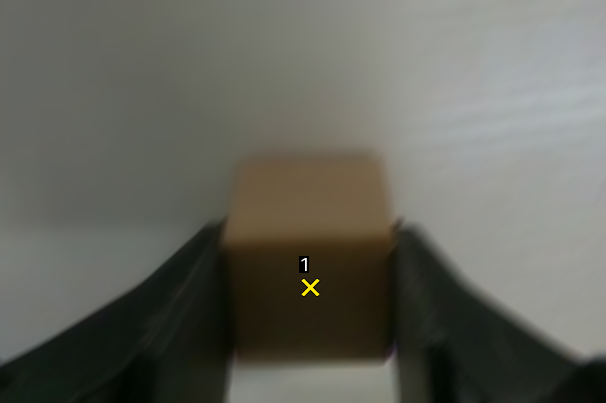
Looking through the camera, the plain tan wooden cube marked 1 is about 12.7 cm away.
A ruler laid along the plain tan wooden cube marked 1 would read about 4.0 cm.
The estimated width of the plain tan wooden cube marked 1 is 2.8 cm.
